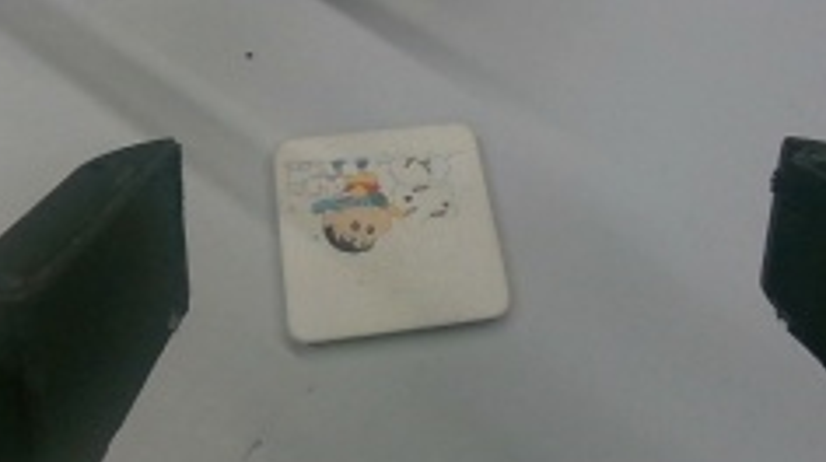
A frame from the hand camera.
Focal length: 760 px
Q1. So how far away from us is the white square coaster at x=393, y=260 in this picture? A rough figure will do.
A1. ~20 cm.

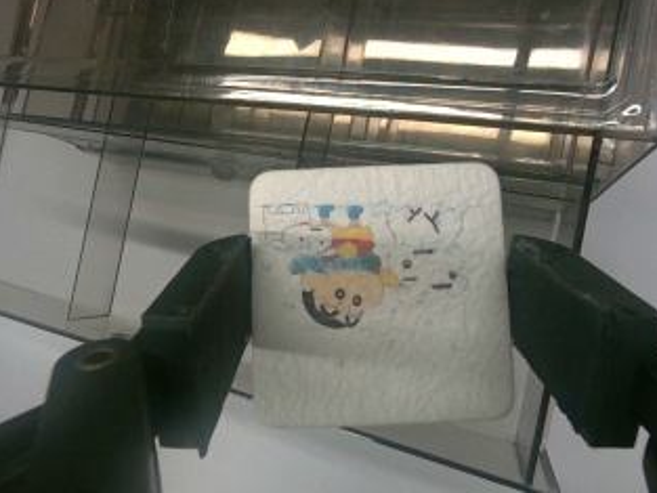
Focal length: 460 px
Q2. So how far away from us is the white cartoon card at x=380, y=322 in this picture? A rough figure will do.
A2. ~9 cm.

